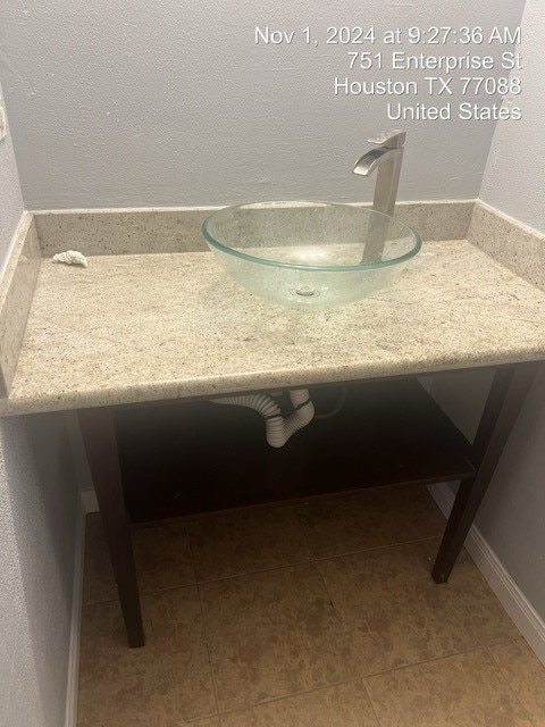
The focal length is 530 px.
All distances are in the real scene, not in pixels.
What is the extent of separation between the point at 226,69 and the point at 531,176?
2.23 ft

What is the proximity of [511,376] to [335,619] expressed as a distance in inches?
29.6

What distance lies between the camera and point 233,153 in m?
1.12

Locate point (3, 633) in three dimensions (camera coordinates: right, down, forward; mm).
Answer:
(-348, 350, 682)

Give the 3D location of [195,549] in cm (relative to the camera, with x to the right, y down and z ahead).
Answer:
(-22, 52, 148)

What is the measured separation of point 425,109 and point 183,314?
2.37 ft

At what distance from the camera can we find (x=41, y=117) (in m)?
0.99

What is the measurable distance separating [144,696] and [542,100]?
1.53 meters

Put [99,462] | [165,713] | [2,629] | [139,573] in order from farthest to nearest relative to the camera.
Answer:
[139,573], [165,713], [99,462], [2,629]

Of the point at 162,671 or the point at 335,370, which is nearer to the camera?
the point at 335,370

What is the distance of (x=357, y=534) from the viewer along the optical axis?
1550 millimetres

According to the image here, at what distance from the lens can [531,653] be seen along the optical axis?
50.7 inches

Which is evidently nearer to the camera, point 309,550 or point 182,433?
point 182,433

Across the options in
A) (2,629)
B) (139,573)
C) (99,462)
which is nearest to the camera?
(2,629)

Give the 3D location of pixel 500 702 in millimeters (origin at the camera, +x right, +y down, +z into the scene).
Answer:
(516, 769, 1193)

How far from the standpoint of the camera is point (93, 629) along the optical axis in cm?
128

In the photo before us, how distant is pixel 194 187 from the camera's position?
44.8 inches

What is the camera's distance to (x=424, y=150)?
1214 millimetres

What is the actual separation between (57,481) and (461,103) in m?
1.24

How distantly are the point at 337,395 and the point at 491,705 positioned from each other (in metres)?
0.78

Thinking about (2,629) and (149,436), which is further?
(149,436)

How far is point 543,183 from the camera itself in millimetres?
1100

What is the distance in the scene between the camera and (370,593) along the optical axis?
140cm
